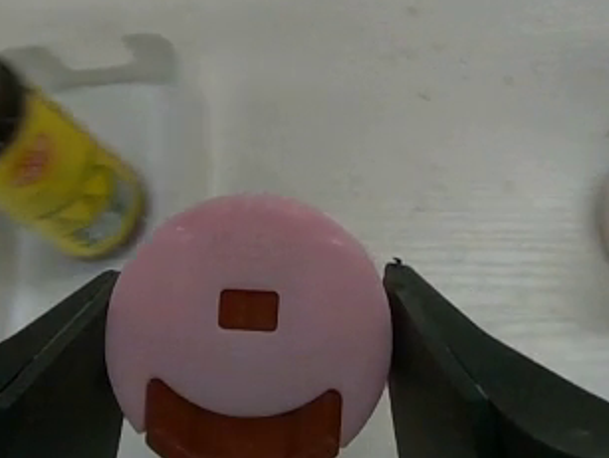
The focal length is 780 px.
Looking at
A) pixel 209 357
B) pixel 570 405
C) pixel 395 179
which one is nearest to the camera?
pixel 570 405

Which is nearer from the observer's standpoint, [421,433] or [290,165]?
[421,433]

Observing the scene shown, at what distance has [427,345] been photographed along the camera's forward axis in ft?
0.334

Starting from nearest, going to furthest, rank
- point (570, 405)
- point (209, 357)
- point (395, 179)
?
point (570, 405) → point (209, 357) → point (395, 179)

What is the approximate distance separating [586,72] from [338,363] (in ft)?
0.761

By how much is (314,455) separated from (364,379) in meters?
0.014

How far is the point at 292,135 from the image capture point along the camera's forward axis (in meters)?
0.320

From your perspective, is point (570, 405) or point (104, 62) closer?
point (570, 405)

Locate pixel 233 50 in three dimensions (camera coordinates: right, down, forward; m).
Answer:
(-0.031, -0.077, 0.334)

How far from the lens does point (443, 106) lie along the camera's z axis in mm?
314

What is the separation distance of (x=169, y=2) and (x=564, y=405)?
0.991ft

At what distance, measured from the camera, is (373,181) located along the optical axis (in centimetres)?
31.0

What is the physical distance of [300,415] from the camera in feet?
0.402

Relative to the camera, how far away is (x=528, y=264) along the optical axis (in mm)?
294

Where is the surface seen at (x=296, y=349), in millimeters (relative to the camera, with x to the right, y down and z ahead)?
(-1, 19, 122)

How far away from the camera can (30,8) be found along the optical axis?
354 millimetres

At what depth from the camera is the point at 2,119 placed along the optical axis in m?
0.213

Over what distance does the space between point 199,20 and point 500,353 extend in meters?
0.273

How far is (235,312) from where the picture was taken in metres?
0.122

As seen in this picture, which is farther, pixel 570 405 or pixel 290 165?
pixel 290 165

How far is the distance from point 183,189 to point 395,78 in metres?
0.098

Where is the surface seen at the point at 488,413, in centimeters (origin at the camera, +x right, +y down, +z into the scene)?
(1.8, 1.8, 7.9)

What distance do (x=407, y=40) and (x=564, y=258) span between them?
0.357ft
